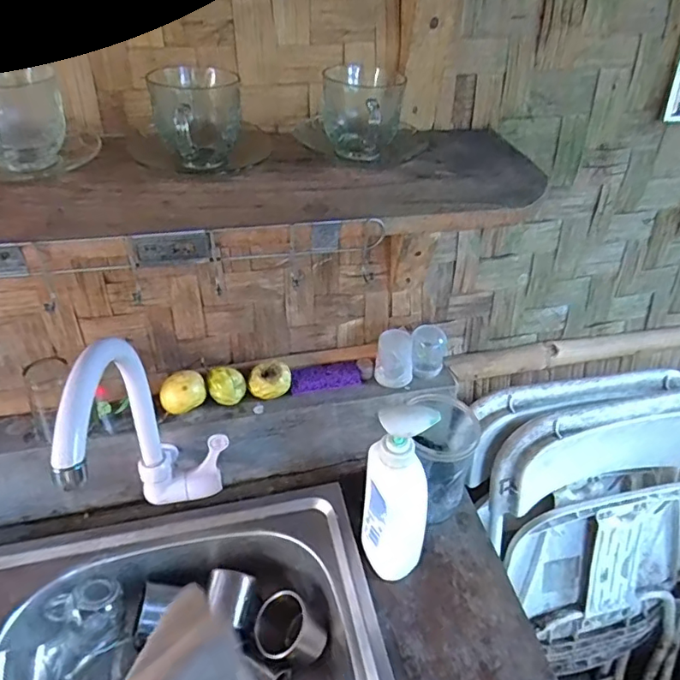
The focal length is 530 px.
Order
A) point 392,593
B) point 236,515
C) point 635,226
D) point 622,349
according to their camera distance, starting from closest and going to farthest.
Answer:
point 392,593
point 236,515
point 635,226
point 622,349

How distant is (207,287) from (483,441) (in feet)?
1.479

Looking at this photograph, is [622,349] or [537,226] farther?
[622,349]

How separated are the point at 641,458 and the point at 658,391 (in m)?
0.144

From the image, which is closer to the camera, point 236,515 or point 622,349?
point 236,515

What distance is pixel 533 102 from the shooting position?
2.146 ft

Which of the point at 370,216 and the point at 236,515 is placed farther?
the point at 236,515

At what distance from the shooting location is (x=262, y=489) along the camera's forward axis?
2.410 feet

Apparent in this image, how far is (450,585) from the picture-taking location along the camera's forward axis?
2.086 feet

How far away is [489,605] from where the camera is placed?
0.620 metres

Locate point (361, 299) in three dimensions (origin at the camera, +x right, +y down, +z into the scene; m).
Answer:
(0.030, -0.055, 0.726)

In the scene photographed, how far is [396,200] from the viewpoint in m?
0.487

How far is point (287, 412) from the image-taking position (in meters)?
0.701

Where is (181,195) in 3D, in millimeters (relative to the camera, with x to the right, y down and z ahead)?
(-139, -127, 468)

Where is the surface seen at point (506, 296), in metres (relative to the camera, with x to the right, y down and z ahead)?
(0.245, -0.064, 0.784)

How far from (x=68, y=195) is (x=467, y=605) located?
596 mm

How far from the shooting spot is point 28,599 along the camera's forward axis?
614mm

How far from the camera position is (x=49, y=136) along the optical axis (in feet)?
1.498

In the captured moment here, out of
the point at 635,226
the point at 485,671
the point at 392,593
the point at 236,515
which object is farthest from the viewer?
the point at 635,226

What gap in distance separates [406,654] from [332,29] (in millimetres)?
671

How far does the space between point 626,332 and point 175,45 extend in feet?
2.516

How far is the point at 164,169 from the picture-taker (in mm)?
494

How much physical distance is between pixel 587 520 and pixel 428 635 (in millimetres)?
393
